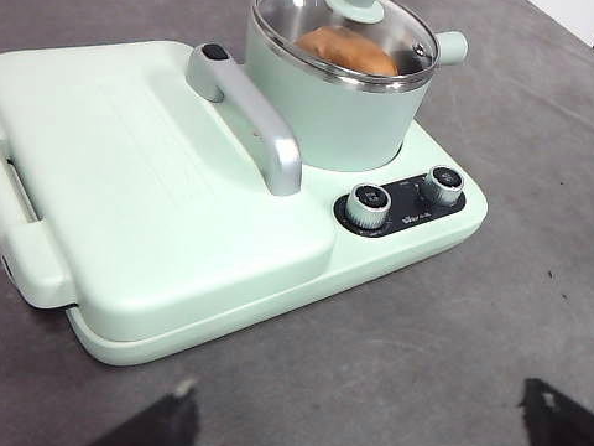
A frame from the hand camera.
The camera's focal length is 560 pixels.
**Question:** offset fingertips→the mint-green knob at 354,0, gripper frame, all three axes
No need to be exact. Write numbers in words.
**Answer:** One centimetre to the left, eleven centimetres up, thirty-seven centimetres forward.

**Question:** How far is the steel knob at 368,207 from the end effector fingertips? No need to be exact. Write numbers in words.
**Answer:** Thirty-one centimetres.

